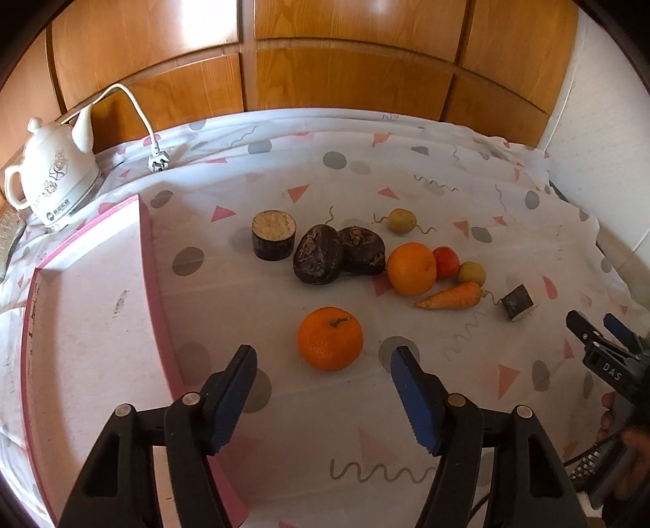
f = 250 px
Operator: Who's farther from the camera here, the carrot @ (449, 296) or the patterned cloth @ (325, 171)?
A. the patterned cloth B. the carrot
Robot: A. the patterned cloth
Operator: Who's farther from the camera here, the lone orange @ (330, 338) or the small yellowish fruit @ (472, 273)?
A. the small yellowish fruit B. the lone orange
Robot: A. the small yellowish fruit
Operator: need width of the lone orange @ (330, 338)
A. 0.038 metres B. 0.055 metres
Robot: A. 0.038 metres
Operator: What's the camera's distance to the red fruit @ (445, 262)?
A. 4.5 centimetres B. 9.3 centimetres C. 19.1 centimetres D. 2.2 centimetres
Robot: C. 19.1 centimetres
